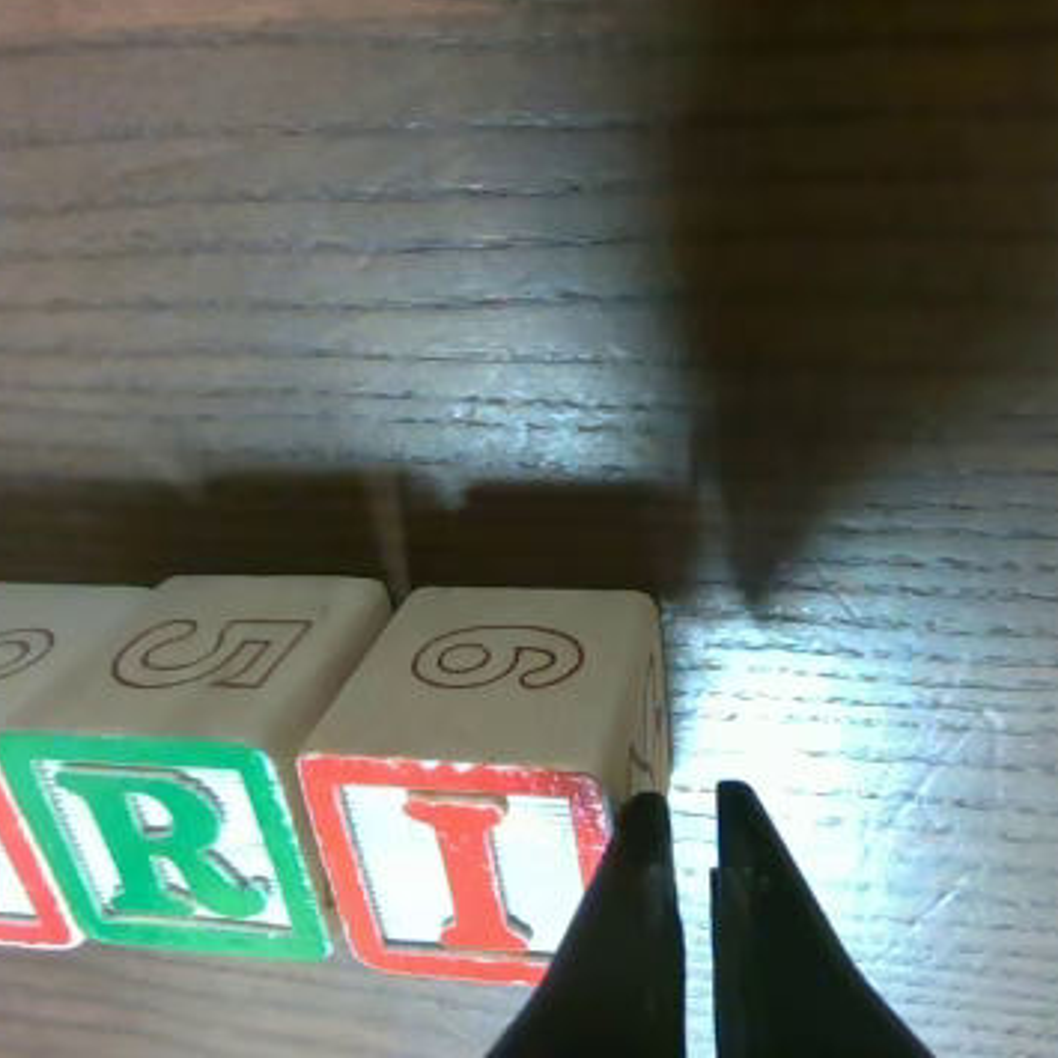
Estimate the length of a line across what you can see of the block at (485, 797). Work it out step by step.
True size ≈ 4.1 cm
Endpoints: (485, 591), (485, 982)
Apparent size = 982 − 591 = 391 px
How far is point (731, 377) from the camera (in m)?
0.098
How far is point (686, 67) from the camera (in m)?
0.086
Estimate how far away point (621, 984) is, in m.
0.062
